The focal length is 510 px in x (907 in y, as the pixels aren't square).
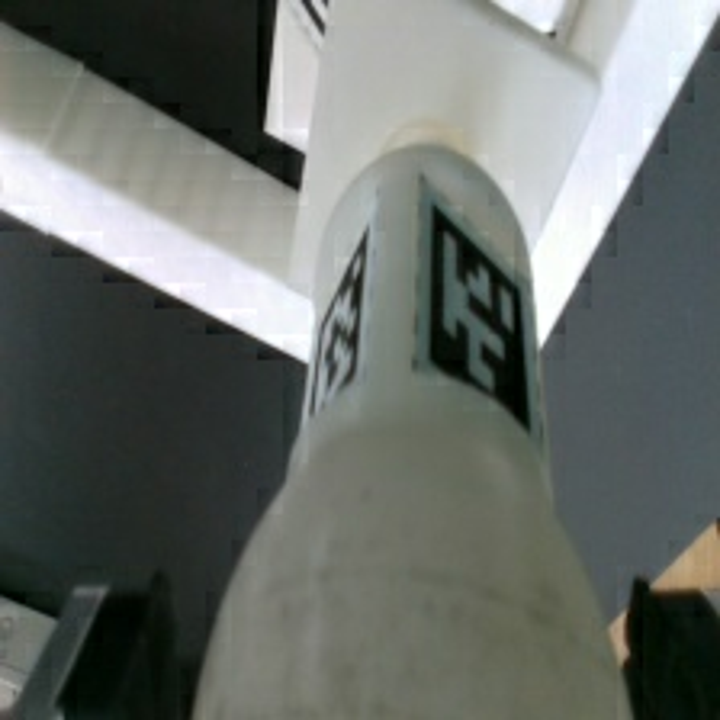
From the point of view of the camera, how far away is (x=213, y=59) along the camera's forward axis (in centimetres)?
17.7

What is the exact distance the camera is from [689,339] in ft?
0.706

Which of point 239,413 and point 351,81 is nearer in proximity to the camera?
point 351,81

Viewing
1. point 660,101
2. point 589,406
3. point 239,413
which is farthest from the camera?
point 239,413

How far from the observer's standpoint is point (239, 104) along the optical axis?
183mm

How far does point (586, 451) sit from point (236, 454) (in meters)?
0.182

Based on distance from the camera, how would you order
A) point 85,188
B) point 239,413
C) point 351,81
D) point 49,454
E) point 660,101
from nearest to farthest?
point 351,81
point 660,101
point 85,188
point 239,413
point 49,454

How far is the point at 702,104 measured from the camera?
6.71 inches

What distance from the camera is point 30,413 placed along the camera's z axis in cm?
27.6

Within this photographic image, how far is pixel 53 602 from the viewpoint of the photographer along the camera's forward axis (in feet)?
1.240

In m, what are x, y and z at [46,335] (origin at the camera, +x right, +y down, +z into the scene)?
(-0.154, -0.005, 0.247)

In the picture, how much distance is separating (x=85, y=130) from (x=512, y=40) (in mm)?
142

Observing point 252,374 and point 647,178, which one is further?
point 252,374

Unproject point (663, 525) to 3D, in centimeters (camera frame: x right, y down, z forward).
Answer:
(15.9, 5.1, 27.2)

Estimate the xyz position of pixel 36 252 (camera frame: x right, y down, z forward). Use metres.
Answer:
(-0.144, -0.025, 0.223)

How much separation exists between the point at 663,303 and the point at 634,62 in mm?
96

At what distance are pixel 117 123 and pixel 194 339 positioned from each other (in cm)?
7.5

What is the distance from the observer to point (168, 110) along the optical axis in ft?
0.612

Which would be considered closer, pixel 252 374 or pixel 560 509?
pixel 252 374

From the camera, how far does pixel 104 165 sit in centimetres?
16.8

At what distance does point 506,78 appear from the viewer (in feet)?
0.341

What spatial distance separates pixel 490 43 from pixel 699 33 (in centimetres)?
6.7

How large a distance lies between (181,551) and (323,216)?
0.811 ft
